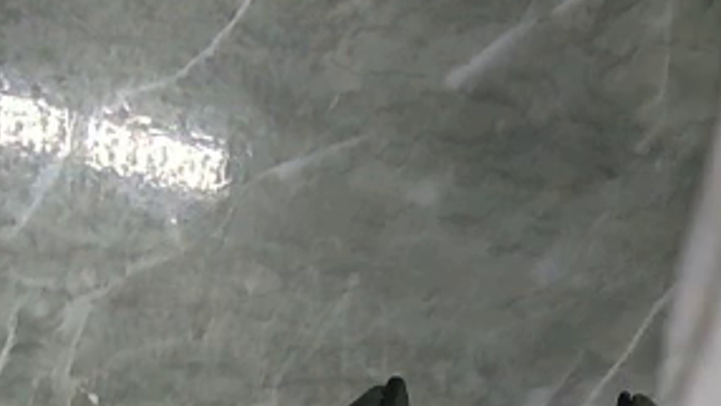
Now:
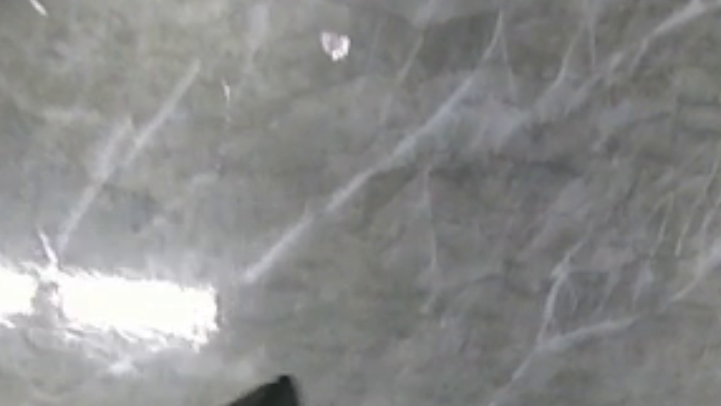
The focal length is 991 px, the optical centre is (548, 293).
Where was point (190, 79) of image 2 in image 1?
out of view
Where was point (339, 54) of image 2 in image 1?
out of view
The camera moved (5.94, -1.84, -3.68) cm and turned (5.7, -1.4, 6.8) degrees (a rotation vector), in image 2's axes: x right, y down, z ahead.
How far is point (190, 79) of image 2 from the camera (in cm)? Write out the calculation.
Same point in image 1: out of view, so can't triangulate
Estimated depth: about 24.5 cm
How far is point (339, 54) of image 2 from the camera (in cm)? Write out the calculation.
Same point in image 1: out of view, so can't triangulate
Estimated depth: about 25.0 cm
